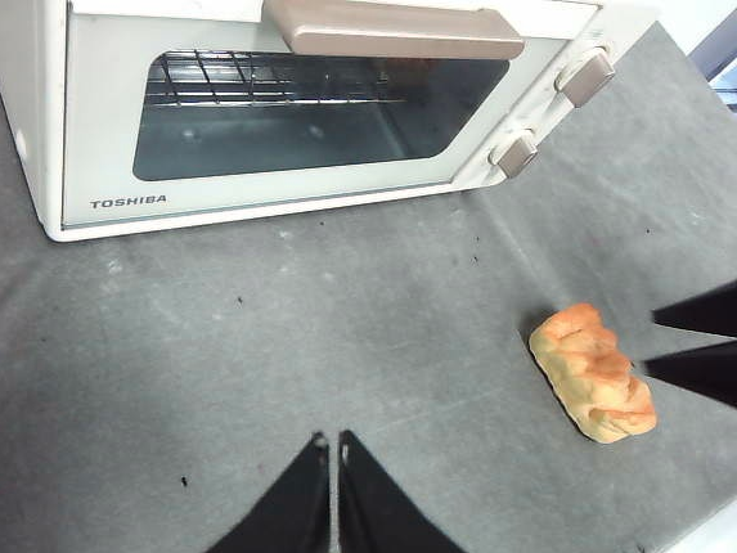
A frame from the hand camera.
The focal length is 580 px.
<question>Could you work out how far sideways the hand needs to shift to line up with the oven seen at (300, 117) in mm?</question>
<answer>left: 27</answer>
<question>Does reaching the bread seen at (593, 371) mean moving the hand left or right?</question>
<answer>right</answer>
<question>Tell me whether the jaws would still fall short of the bread seen at (593, 371) once pushed 100 millimeters along their axis.</question>
<answer>yes</answer>
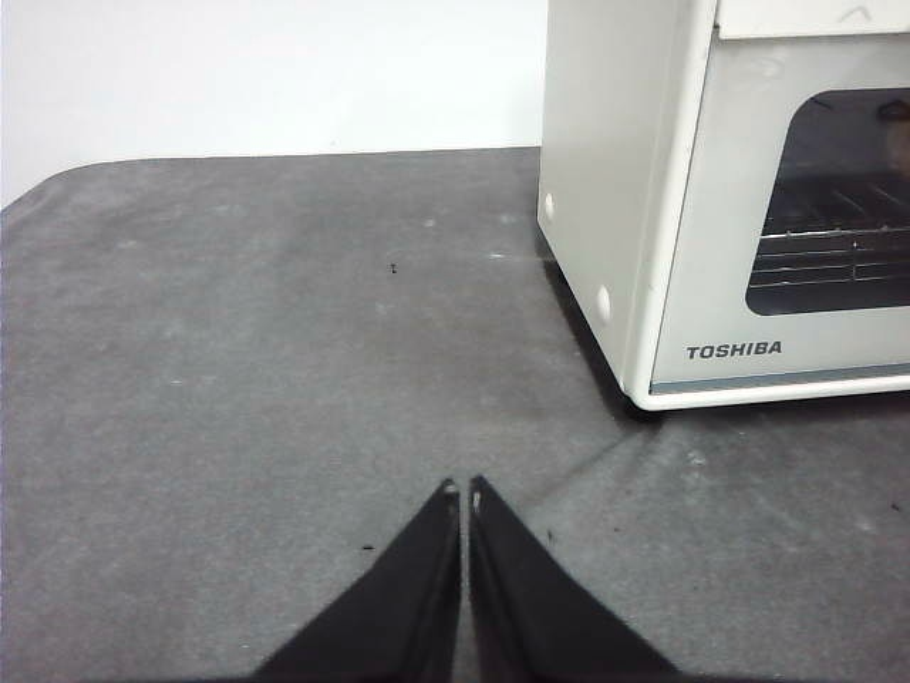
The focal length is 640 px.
<question>Could you work out how far sideways the hand needs to shift to line up with the oven seen at (626, 199) in mm?</question>
<answer>right: 67</answer>
<question>Tell me whether the jaws would still fall short of the oven seen at (626, 199) once pushed 300 millimeters along their axis.</question>
<answer>no</answer>
